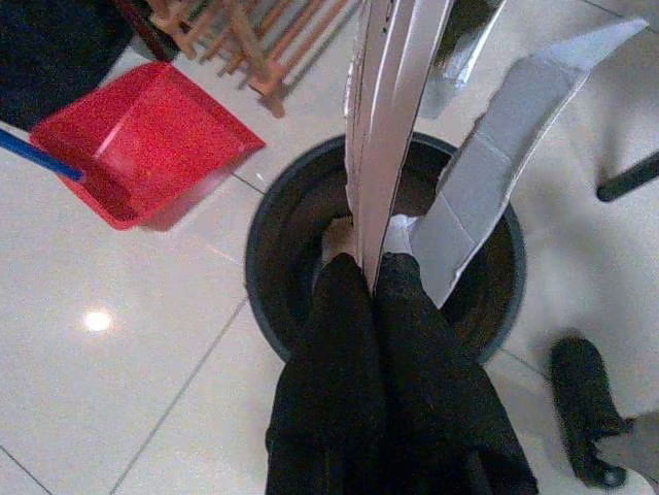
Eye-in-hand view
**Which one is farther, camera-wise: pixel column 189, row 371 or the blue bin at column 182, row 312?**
can't see any blue bin

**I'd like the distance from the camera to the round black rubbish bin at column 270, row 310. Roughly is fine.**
16 in

